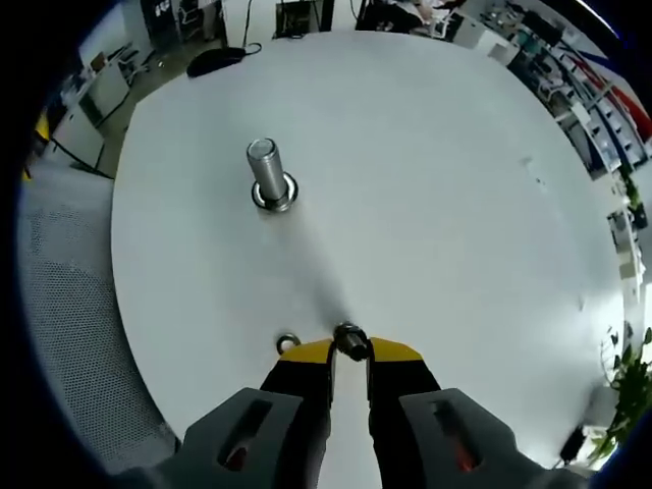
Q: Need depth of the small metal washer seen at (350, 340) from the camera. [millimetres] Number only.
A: 117
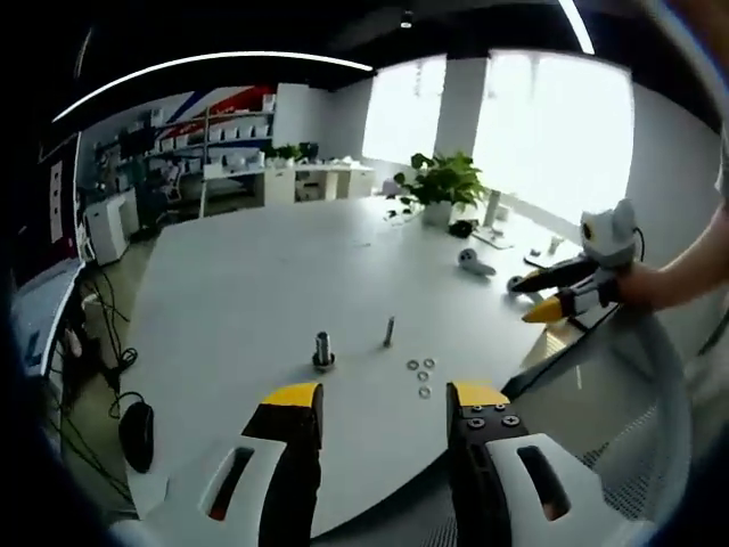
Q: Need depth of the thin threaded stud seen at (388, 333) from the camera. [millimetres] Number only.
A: 387
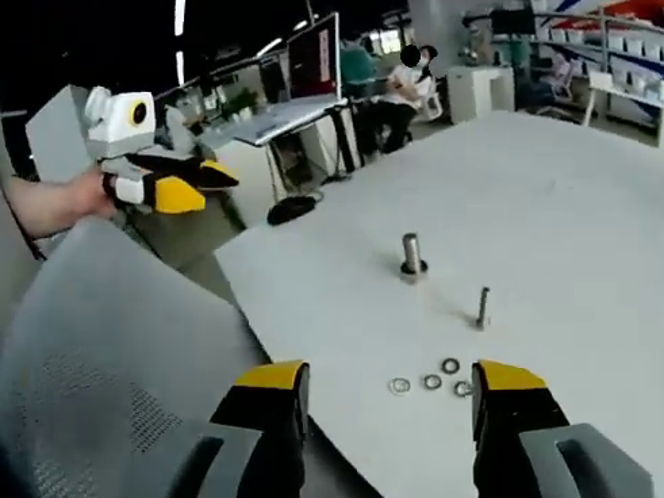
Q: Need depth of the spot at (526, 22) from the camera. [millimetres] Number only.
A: 2144
